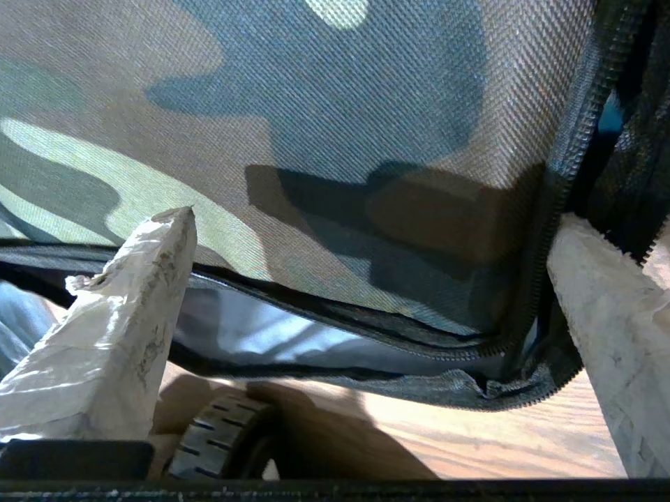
depth to pixel (315, 429) (inches): 19.9
dist pixel (315, 429) to pixel (583, 452) (inches): 10.5
pixel (220, 420) observed depth (inches): 17.2
pixel (583, 452) depth value (inches): 15.0
distance camera to pixel (153, 151) (inches): 5.4
camera depth of pixel (70, 158) (inches): 6.0
pixel (220, 420) ↔ pixel (70, 158) distance (inches): 13.7
